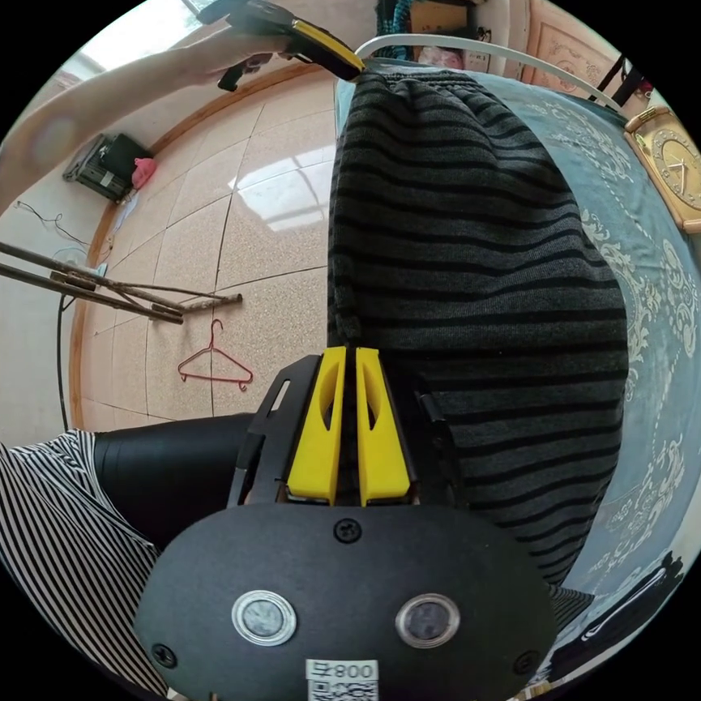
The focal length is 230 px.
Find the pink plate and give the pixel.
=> This photo doesn't show any pink plate.
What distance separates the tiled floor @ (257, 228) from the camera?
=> 41.9 inches
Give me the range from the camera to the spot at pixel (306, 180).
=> 41.1 inches
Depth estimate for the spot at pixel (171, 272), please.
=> 47.0 inches
